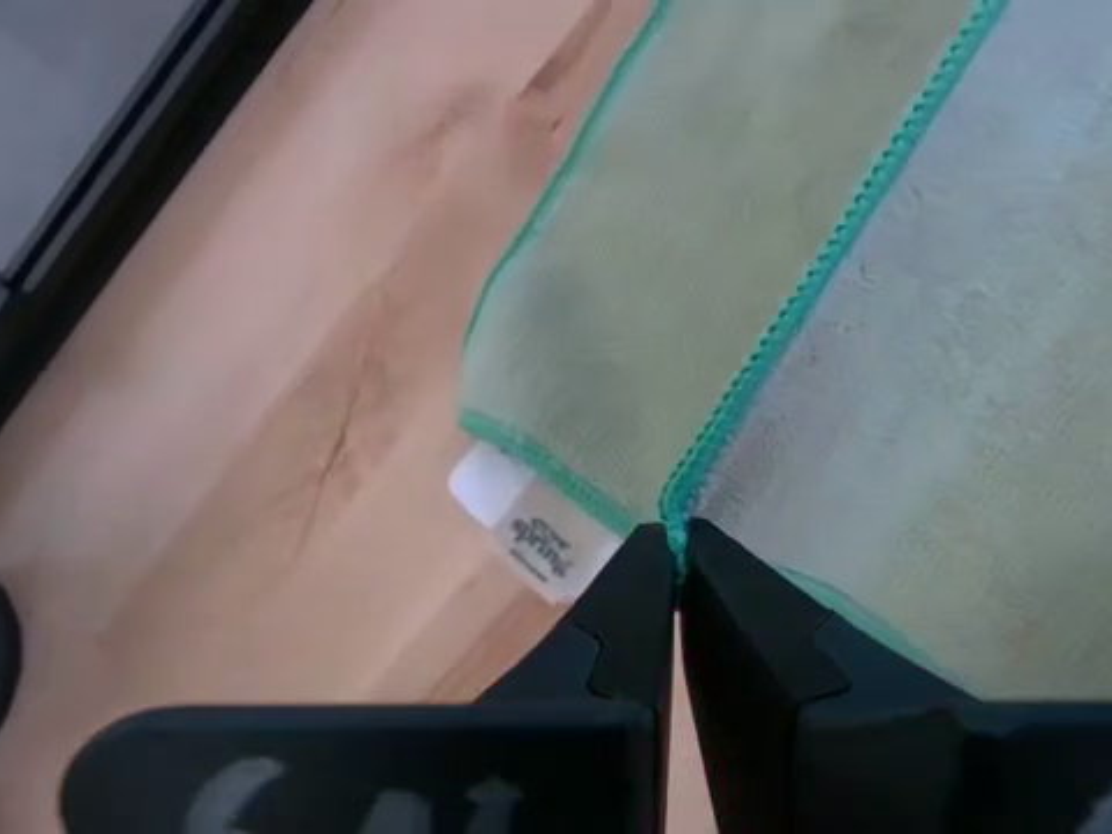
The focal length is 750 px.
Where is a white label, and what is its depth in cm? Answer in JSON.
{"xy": [559, 545], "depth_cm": 19.6}
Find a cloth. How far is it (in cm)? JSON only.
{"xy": [756, 107], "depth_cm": 19.4}
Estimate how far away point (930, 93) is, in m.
0.18
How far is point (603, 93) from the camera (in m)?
0.21
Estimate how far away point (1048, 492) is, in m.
0.16
